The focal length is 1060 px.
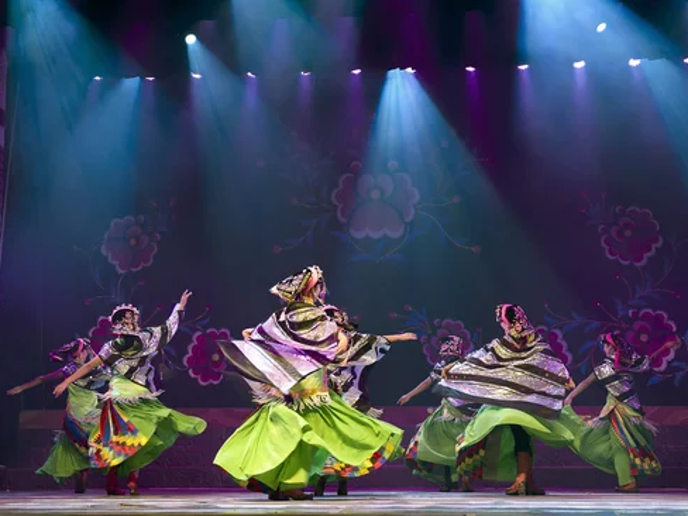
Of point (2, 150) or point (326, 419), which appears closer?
point (326, 419)

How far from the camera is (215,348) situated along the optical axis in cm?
1081

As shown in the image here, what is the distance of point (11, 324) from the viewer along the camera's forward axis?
36.1 feet

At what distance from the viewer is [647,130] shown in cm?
1052

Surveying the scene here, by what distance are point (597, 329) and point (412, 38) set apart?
132 inches

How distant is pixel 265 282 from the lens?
10.8m

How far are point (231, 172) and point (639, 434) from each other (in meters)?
4.79

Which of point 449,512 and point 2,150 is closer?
point 449,512

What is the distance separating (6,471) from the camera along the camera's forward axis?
421 inches

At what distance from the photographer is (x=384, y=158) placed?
10.8m

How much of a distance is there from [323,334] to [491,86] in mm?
4574

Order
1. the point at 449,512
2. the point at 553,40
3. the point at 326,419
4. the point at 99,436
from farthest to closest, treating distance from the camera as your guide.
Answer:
the point at 553,40, the point at 99,436, the point at 326,419, the point at 449,512

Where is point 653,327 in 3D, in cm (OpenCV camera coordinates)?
(304, 69, 1034)

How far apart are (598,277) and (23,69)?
20.7ft

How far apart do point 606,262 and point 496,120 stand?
182cm

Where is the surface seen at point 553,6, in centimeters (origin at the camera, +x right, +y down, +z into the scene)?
(186, -224, 937)

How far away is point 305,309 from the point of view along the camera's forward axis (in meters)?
7.21

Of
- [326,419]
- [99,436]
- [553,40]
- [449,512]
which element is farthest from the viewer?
[553,40]

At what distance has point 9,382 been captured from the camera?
10.9 m

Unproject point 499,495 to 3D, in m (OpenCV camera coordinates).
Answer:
(1.21, 1.84, 8.16)

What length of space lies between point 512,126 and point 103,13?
13.7 ft

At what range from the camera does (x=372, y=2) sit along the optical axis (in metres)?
9.15

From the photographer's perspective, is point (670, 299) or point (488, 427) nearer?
point (488, 427)
